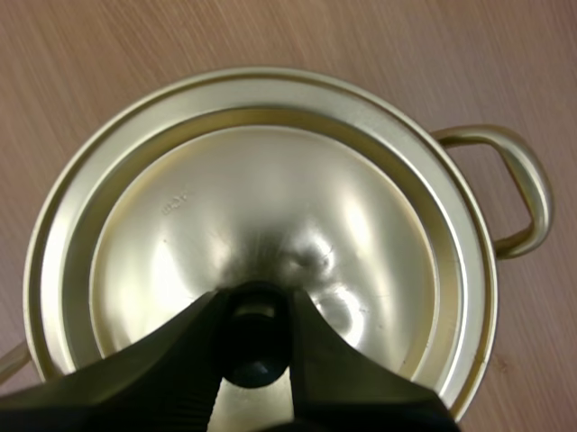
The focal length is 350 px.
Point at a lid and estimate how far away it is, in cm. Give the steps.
Location: (283, 177)
Edge pixels: (42, 212), (492, 254)
Apparent span = √((492 − 42)² + (254 − 212)²) = 452 px
Actual span ≈ 17.2 cm
Depth = focal length × actual span ÷ apparent span = 350 × 17.2 ÷ 452 = 13.3 cm
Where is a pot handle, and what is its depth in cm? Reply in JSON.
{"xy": [526, 170], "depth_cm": 12.0}
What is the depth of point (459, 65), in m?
0.207
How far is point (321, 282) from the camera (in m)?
0.143
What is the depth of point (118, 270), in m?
0.140
